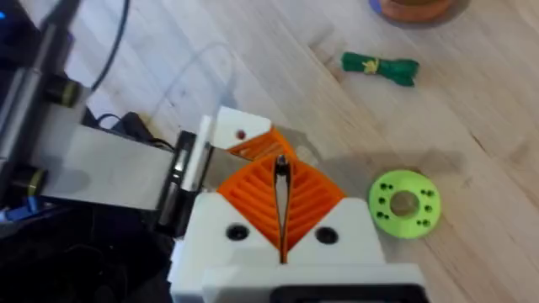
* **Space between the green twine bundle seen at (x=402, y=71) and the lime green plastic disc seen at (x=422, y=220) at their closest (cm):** 11.3
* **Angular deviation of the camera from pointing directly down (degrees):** 13
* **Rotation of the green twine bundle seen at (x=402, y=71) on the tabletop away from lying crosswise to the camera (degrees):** 11
